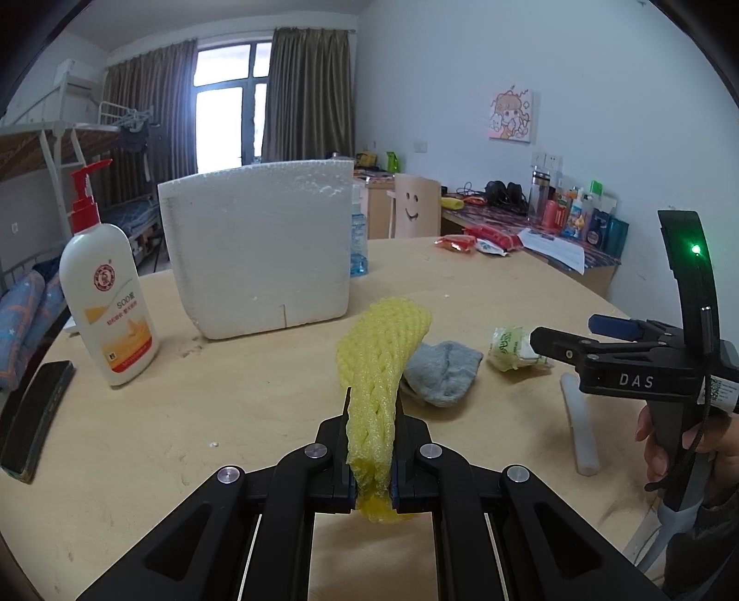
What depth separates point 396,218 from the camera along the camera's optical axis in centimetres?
120.8

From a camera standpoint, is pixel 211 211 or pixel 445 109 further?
pixel 445 109

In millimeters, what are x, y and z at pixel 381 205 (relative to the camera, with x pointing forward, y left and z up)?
(1613, -62, 703)

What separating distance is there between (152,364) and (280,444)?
16.8 cm

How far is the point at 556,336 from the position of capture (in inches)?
6.08

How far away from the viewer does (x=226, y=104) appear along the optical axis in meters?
2.366

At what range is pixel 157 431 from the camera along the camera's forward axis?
161 mm

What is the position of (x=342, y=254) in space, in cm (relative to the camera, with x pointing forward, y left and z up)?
(26.4, 2.7, 6.3)

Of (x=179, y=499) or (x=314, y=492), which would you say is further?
(x=179, y=499)

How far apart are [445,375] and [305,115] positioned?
3632mm

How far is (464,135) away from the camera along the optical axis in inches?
54.98

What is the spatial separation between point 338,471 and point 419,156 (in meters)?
2.281

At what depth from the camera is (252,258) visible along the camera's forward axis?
0.751 ft

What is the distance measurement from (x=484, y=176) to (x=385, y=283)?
4.541ft

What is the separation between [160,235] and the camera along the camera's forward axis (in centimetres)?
223.1

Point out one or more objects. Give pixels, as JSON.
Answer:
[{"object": "yellow foam net sleeve", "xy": [381, 356]}]

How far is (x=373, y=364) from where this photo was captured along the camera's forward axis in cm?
10.0

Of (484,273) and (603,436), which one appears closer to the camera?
(603,436)
